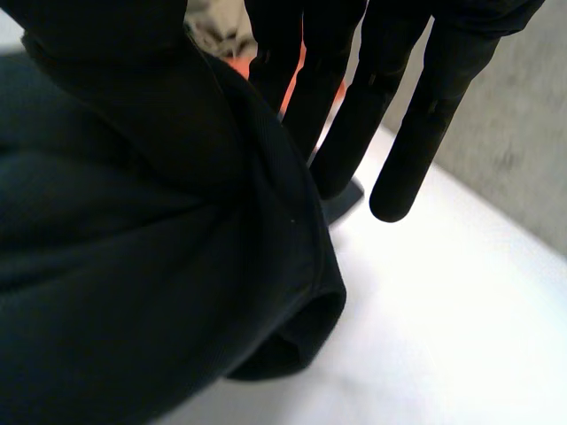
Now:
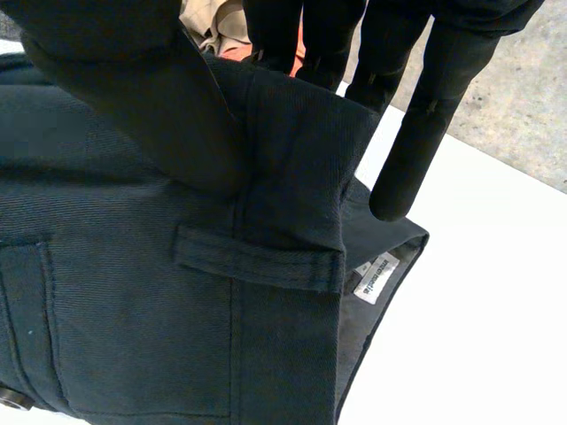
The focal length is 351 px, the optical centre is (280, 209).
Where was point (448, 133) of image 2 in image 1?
[471, 188]
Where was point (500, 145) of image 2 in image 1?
[529, 211]
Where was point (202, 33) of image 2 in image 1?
[222, 32]
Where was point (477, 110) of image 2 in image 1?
[506, 170]
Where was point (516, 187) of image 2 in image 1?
[541, 261]
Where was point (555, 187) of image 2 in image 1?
out of view
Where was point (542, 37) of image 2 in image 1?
out of view
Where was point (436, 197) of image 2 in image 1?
[450, 257]
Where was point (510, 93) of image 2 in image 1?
[548, 156]
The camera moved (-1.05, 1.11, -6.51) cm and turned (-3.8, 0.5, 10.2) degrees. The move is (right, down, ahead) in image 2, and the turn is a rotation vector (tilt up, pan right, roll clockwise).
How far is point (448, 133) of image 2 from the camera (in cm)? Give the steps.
Match in image 1: (471, 188)
Lens distortion: small
Corrected for the turn = (471, 188) rotated by (3.8, -0.5, -10.2) degrees = (460, 131)
Disparity in x = 460 - 448 = 12 px
Pixels from centre = 460 - 280 = 180 px
Depth = (focal length * move right - pixels from centre * move ahead) / disparity = (351 * (-1.05) - 180 * (-6.51)) / 12 = (-368.55 - (-1171.8)) / 12 = 803.25 / 12 = 66.9 cm
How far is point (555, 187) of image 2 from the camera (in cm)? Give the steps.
Match in image 1: out of view, so can't triangulate
Depth by eye ~ 59.4 cm
